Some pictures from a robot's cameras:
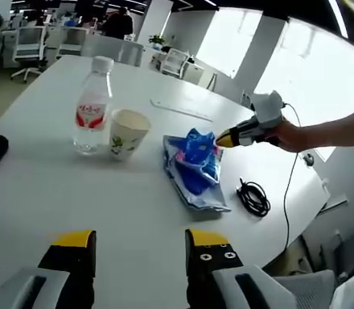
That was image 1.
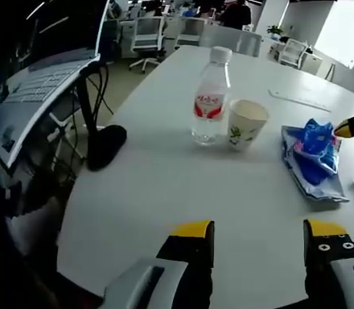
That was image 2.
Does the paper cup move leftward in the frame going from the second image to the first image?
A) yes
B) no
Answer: A
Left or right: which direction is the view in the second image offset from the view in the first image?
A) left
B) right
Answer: A
